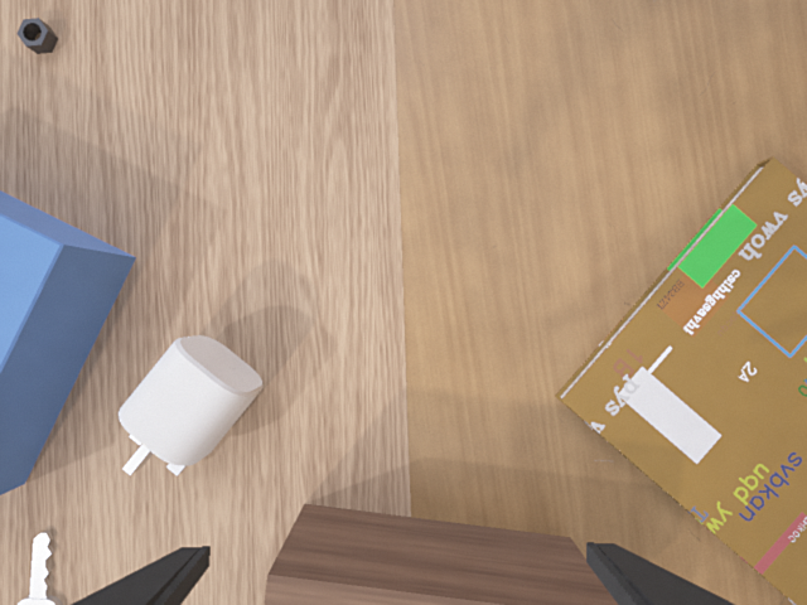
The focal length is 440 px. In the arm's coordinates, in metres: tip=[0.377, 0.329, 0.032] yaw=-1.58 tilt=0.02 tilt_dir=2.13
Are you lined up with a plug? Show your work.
Plug: at (188, 402)
Going straight down, the gripper lands at: (402, 428)
Offset right in the image ≈ -0.085 m
Offset up in the image ≈ 0.021 m
Image right, in the arm's axes = (cos(yaw), sin(yaw)) = (cos(-1.58), sin(-1.58)) = (-0.009, -1.000)
Image up, in the arm's axes = (-sin(yaw), cos(yaw)) = (1.000, -0.009)
Move = offset right × image right + offset up × image up = -0.085 × (-0.009, -1.000) + 0.021 × (1.000, -0.009) = (0.022, 0.085) m
Goal = tip + move = (0.377, 0.329) + (0.022, 0.085) = (0.399, 0.414) m
Length of the move = √(0.022² + 0.085²) = 0.088 m
Lined up (within 0.02 m)? 0.088 ≥ 0.02, so no
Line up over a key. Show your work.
Key: at (40, 574)
Going straight down, the gripper lands at: (402, 428)
Offset right in the image ≈ -0.173 m
Offset up in the image ≈ -0.069 m
Image right, in the arm's axes = (cos(yaw), sin(yaw)) = (cos(-1.58), sin(-1.58)) = (-0.009, -1.000)
Image up, in the arm's axes = (-sin(yaw), cos(yaw)) = (1.000, -0.009)
Move = offset right × image right + offset up × image up = -0.173 × (-0.009, -1.000) + (-0.069) × (1.000, -0.009) = (-0.067, 0.174) m
Goal = tip + move = (0.377, 0.329) + (-0.067, 0.174) = (0.310, 0.503) m
Length of the move = √((-0.067)² + 0.174²) = 0.186 m
Lined up already (within 0.02 m)? 0.186 ≥ 0.02, so no
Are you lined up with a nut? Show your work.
Nut: at (33, 30)
Going straight down, the gripper lands at: (402, 428)
Offset right in the image ≈ -0.178 m
Offset up in the image ≈ 0.192 m
Image right, in the arm's axes = (cos(yaw), sin(yaw)) = (cos(-1.58), sin(-1.58)) = (-0.009, -1.000)
Image up, in the arm's axes = (-sin(yaw), cos(yaw)) = (1.000, -0.009)
Move = offset right × image right + offset up × image up = -0.178 × (-0.009, -1.000) + 0.192 × (1.000, -0.009) = (0.194, 0.176) m
Goal = tip + move = (0.377, 0.329) + (0.194, 0.176) = (0.571, 0.505) m
Length of the move = √(0.194² + 0.176²) = 0.262 m
Lined up (within 0.02 m)? 0.262 ≥ 0.02, so no
